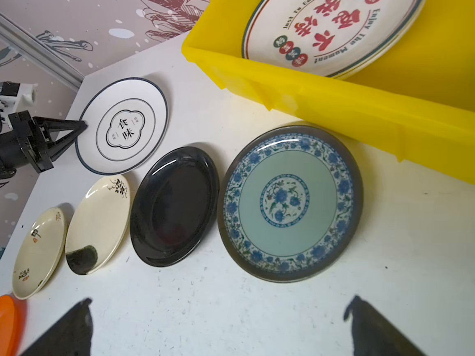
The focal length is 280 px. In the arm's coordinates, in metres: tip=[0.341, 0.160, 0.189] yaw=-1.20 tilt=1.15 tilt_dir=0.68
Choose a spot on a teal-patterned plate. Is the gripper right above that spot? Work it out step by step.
Teal-patterned plate: at (290, 204)
Spot straight below the gripper: (345, 336)
Error right in the picture ~ -0.024 m
Error up in the picture ~ 0.108 m
Picture right, in the arm's axes = (cos(yaw), sin(yaw)) = (cos(-1.20), sin(-1.20)) = (0.362, -0.932)
Picture up, in the arm's axes = (-sin(yaw), cos(yaw)) = (0.932, 0.362)
Move = error right * picture right + error up * picture up = -0.024 * (0.362, -0.932) + 0.108 * (0.932, 0.362) = (0.092, 0.061) m
Target = tip + move = (0.341, 0.160) + (0.092, 0.061) = (0.433, 0.221) m
Length of the move = sqrt(0.092**2 + 0.061**2) = 0.110 m
Lined up (within 0.02 m)? 0.110 >= 0.02, so no
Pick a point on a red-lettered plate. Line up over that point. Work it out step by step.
Red-lettered plate: at (343, 7)
Spot straight below the gripper: (345, 336)
Error right in the picture ~ 0.080 m
Error up in the picture ~ 0.293 m
Picture right, in the arm's axes = (cos(yaw), sin(yaw)) = (cos(-1.20), sin(-1.20)) = (0.362, -0.932)
Picture up, in the arm's axes = (-sin(yaw), cos(yaw)) = (0.932, 0.362)
Move = error right * picture right + error up * picture up = 0.080 * (0.362, -0.932) + 0.293 * (0.932, 0.362) = (0.302, 0.032) m
Target = tip + move = (0.341, 0.160) + (0.302, 0.032) = (0.643, 0.192) m
Length of the move = sqrt(0.302**2 + 0.032**2) = 0.304 m
Already lined up (within 0.02 m)? 0.304 >= 0.02, so no
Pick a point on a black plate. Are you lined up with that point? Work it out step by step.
Black plate: at (172, 214)
Spot straight below the gripper: (345, 336)
Error right in the picture ~ -0.186 m
Error up in the picture ~ 0.136 m
Picture right, in the arm's axes = (cos(yaw), sin(yaw)) = (cos(-1.20), sin(-1.20)) = (0.362, -0.932)
Picture up, in the arm's axes = (-sin(yaw), cos(yaw)) = (0.932, 0.362)
Move = error right * picture right + error up * picture up = -0.186 * (0.362, -0.932) + 0.136 * (0.932, 0.362) = (0.059, 0.223) m
Target = tip + move = (0.341, 0.160) + (0.059, 0.223) = (0.400, 0.383) m
Length of the move = sqrt(0.059**2 + 0.223**2) = 0.231 m
Lined up (within 0.02 m)? 0.231 >= 0.02, so no
